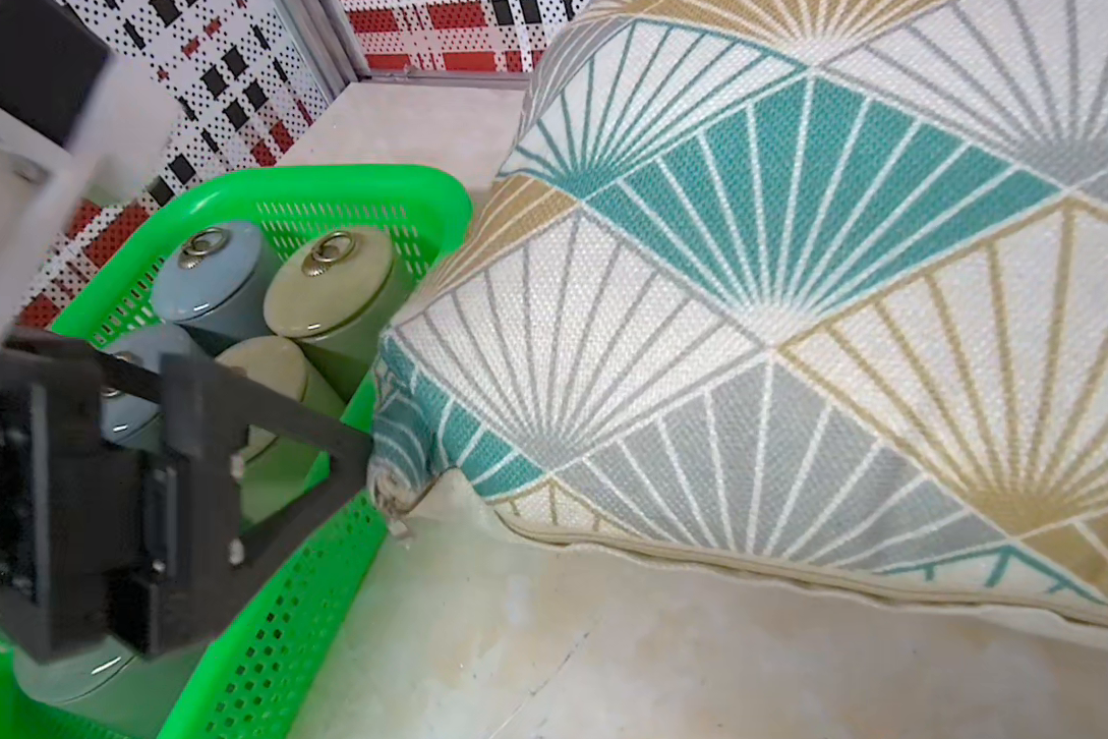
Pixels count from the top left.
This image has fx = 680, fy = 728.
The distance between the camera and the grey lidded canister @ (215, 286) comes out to 40.8 centimeters.
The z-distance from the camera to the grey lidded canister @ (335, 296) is 35.7 centimeters.
